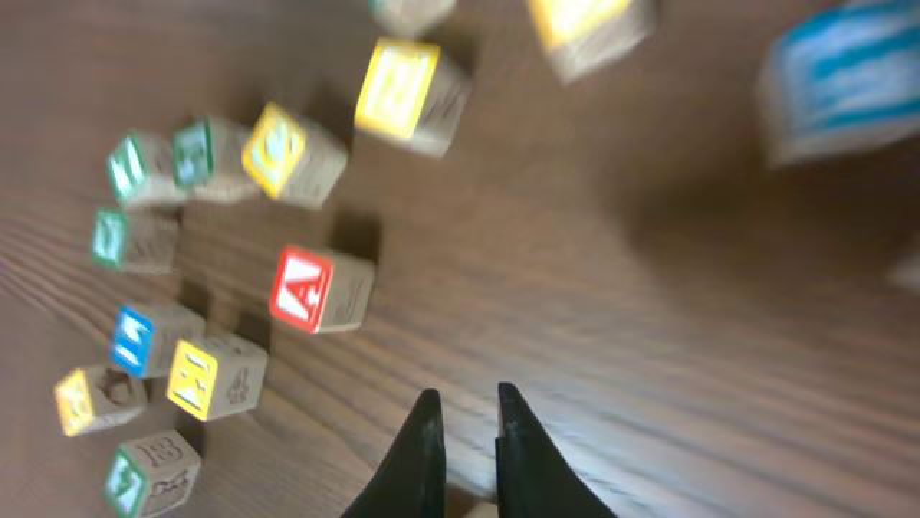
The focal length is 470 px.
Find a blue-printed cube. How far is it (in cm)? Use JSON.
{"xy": [151, 325], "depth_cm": 23.6}
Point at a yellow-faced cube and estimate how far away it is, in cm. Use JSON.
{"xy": [219, 361], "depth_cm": 21.4}
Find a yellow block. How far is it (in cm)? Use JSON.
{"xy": [404, 62], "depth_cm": 17.7}
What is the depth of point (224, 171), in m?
0.228
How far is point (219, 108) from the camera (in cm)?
27.0
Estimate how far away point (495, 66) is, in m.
0.194
